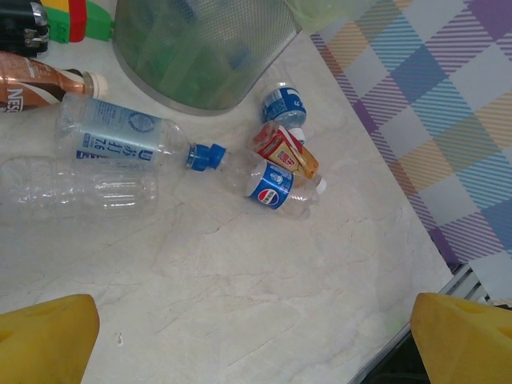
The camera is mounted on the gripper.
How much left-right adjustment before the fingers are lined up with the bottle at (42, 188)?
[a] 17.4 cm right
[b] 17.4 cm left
[b] 17.4 cm left
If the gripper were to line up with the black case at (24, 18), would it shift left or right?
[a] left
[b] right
[a] left
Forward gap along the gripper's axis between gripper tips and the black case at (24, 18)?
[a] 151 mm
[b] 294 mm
[b] 294 mm
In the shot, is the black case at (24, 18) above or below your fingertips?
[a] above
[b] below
[a] above
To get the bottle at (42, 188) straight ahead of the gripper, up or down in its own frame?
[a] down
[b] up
[a] down
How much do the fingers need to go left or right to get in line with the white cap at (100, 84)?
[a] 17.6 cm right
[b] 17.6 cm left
[b] 17.6 cm left
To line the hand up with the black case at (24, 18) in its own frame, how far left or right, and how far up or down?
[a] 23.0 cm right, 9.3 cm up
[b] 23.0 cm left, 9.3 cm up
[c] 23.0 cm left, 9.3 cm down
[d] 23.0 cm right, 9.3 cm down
[b] 23.0 cm left, 9.3 cm up
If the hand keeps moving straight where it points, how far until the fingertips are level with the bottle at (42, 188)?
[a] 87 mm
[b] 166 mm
[b] 166 mm
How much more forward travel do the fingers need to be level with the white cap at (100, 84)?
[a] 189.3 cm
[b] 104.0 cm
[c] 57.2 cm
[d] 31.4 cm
[d] 31.4 cm
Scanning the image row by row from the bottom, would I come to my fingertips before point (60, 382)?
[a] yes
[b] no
[b] no
